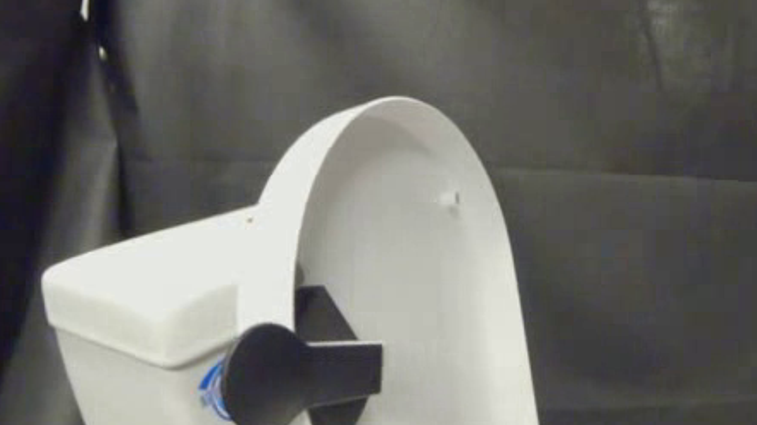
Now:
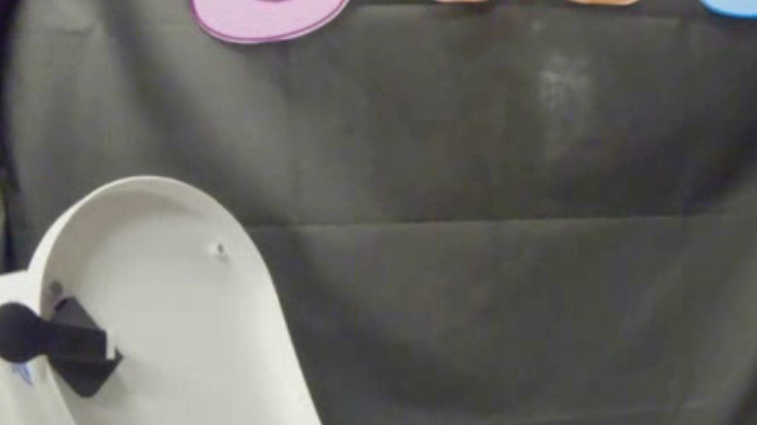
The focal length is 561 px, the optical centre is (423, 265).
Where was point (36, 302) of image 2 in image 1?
[276, 296]
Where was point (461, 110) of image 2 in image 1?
[688, 54]
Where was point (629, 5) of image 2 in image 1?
out of view
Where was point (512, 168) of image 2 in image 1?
[734, 125]
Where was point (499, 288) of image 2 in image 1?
[706, 256]
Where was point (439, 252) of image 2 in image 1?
[651, 211]
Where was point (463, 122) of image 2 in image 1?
[688, 67]
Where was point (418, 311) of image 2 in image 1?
[620, 275]
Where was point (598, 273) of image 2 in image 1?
out of view
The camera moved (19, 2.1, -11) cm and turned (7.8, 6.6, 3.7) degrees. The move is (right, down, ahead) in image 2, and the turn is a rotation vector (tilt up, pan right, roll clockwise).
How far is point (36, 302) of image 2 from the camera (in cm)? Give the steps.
In image 1: (276, 296)
Lens distortion: too large to triangulate
Depth ≈ 33.5 cm
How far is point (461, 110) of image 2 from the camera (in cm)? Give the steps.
In image 1: (688, 54)
Lens distortion: too large to triangulate
Depth ≈ 79.7 cm
